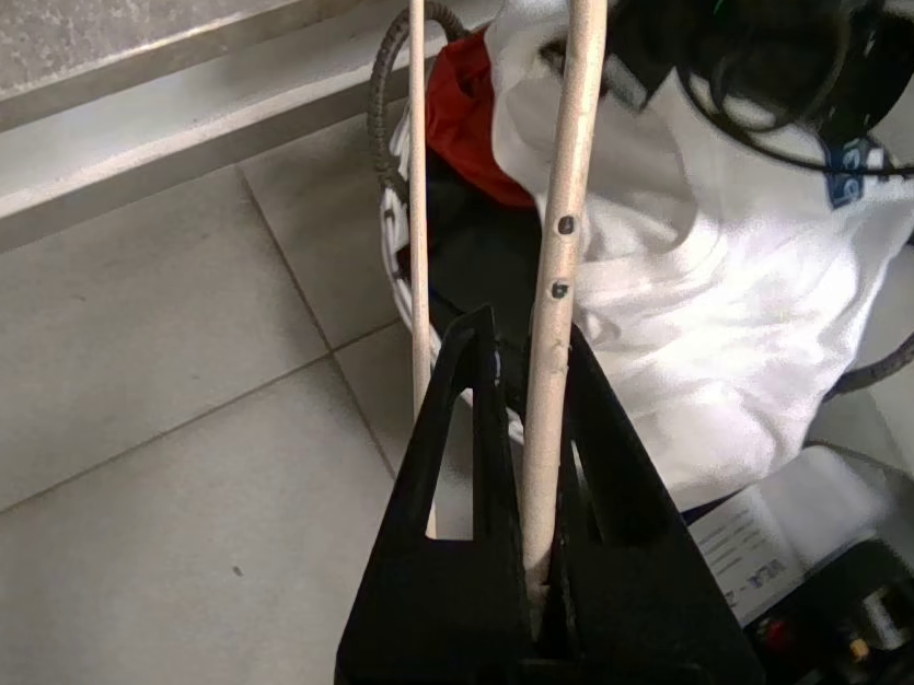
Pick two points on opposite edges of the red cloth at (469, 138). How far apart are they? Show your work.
Real size ≈ 10.5 cm
Edge pixels: (443, 48), (486, 193)
Size in pixels = √((486 - 443)² + (193 - 48)²) = 151 px
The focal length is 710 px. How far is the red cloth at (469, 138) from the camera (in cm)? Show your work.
Depth = focal length · real size / size in pixels = 710 · 10.5 / 151 = 49.4 cm
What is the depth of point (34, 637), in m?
0.720
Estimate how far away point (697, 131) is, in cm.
45.1
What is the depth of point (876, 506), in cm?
64.5
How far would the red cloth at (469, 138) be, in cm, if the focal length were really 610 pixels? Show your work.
Depth = focal length · real size / size in pixels = 610 · 10.5 / 151 = 42.4 cm
